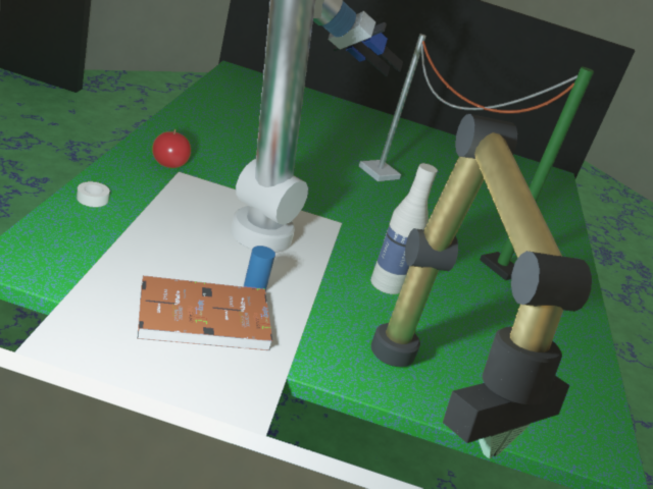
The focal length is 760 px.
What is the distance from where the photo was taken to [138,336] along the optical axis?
105.8cm

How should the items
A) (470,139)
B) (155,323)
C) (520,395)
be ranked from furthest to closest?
(155,323) > (470,139) > (520,395)

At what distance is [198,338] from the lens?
1.073 metres

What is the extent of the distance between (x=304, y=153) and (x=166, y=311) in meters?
0.726

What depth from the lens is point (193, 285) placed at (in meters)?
1.160

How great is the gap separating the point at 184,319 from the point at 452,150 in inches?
43.36

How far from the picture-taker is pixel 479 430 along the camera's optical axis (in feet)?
2.489

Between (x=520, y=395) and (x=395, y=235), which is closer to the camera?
(x=520, y=395)

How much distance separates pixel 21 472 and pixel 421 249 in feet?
1.848

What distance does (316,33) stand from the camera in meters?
2.035

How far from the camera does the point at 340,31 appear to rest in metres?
1.364

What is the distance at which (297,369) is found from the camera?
3.558ft

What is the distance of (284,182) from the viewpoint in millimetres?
1277

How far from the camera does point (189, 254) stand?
1264 mm

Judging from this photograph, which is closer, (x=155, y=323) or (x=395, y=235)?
(x=155, y=323)

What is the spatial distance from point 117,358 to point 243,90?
1101 millimetres

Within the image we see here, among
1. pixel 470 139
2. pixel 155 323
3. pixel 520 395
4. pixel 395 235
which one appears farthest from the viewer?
pixel 395 235

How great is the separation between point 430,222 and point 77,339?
498 millimetres

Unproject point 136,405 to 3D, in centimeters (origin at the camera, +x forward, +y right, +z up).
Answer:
(67.4, -16.6, -14.1)

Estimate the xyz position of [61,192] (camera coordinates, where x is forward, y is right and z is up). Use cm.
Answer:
(132.9, -45.5, 9.0)

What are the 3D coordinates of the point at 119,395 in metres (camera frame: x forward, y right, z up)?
(0.679, -0.182, -0.134)

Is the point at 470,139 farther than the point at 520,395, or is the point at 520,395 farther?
the point at 470,139

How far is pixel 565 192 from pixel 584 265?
1254mm
